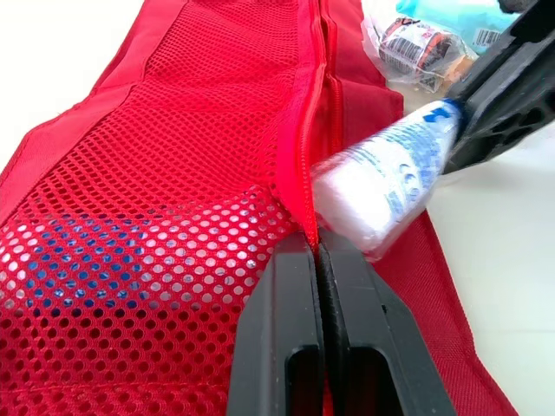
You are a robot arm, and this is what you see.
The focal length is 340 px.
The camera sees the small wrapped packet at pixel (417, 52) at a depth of 7.6 in.
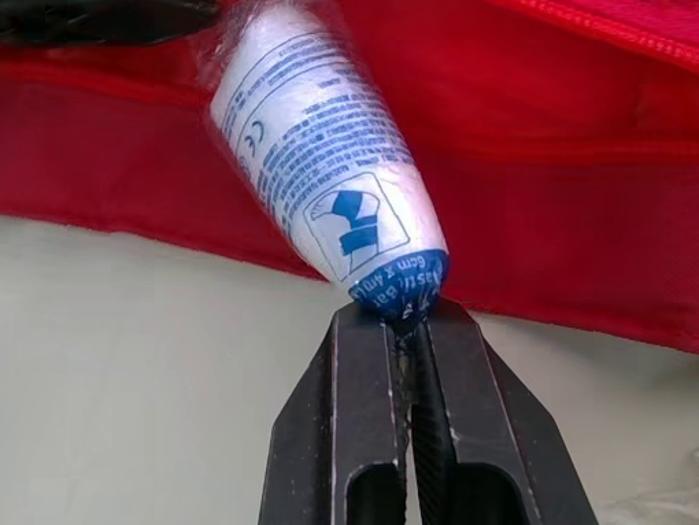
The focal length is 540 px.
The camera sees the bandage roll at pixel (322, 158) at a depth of 3.6 in.
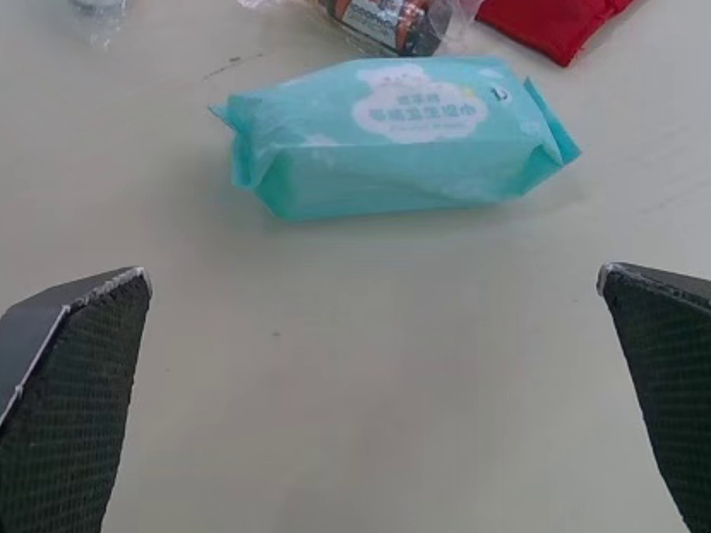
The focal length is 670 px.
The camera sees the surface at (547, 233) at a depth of 8.4 in.
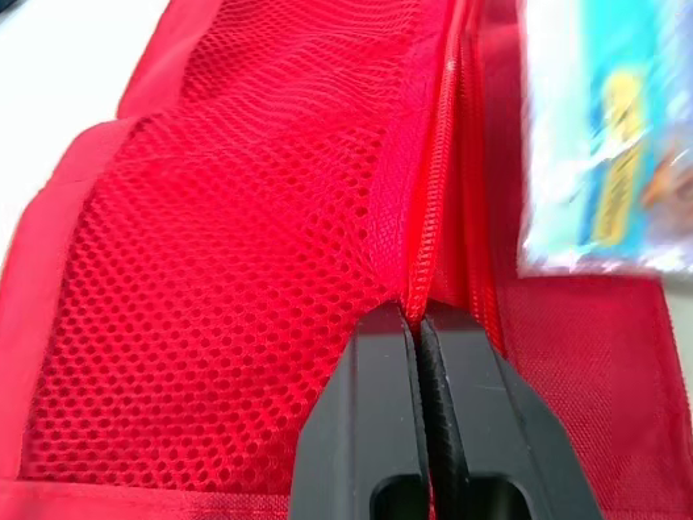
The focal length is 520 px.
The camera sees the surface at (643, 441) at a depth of 4.0 in.
